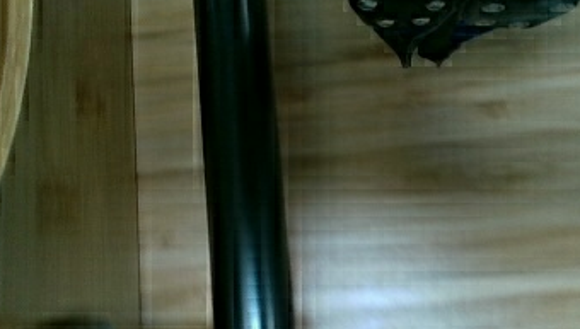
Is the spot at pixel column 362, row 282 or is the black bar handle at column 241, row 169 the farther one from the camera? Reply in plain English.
The farther one is the spot at pixel column 362, row 282.

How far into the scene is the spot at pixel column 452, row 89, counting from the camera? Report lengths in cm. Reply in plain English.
The camera is 20.9 centimetres from the spot at pixel column 452, row 89.

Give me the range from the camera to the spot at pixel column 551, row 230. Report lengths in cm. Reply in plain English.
About 19.7 centimetres from the camera.

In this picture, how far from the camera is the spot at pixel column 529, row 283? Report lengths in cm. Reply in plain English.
19.5 centimetres or so.

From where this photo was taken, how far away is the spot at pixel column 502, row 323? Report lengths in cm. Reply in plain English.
Maybe 19.3 centimetres.

